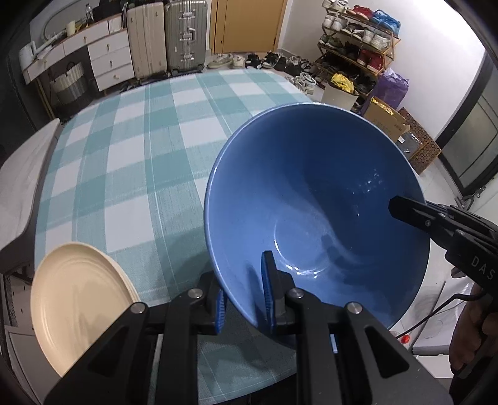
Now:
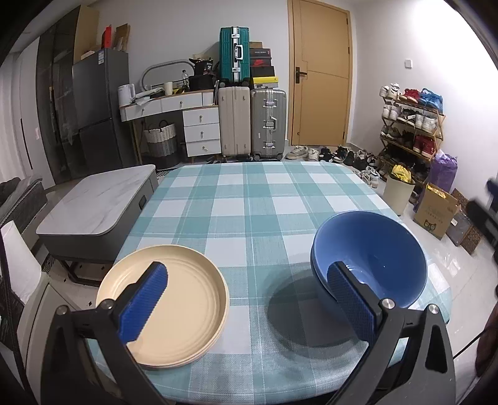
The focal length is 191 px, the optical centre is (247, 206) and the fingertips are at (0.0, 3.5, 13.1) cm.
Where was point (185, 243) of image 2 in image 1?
[84, 224]
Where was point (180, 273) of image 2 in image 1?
[84, 275]
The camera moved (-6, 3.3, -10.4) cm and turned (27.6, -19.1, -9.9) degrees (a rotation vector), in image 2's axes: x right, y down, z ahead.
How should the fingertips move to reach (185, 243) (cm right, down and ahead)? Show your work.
In image 1: (84, 224)
Lens distortion: too large to triangulate
Estimated depth: about 36.0 cm
Right of the camera: about -12.2 cm
Down from the camera: about 7.2 cm
Offset = (right, down, depth) - fingertips = (-12.2, 7.2, 36.0) - (0.0, 3.5, 13.1) = (-12.2, 3.7, 22.9) cm
Between the fingers? no
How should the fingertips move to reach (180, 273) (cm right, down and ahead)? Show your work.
In image 1: (84, 275)
Lens distortion: noticeable, but triangulation still works here
With the camera's turn undone = (84, 275) rotated by (-27.6, 19.1, 9.9) degrees = (129, 347)
Parallax in y = 347 - 273 = 74 px
Pixels from centre = 347 - 206 = 141 px
Depth = (focal length * move down - pixels from centre * move ahead) / parallax = (191 * 3.3 - 141 * (-10.4)) / 74 = (630.3 - (-1466.4)) / 74 = 2096.7 / 74 = 28.3 cm
Right of the camera: about -11.0 cm
Down from the camera: about 10.9 cm
Offset = (right, down, depth) - fingertips = (-11.0, 10.9, 28.3) - (0.0, 3.5, 13.1) = (-11.0, 7.4, 15.2) cm
Between the fingers? no
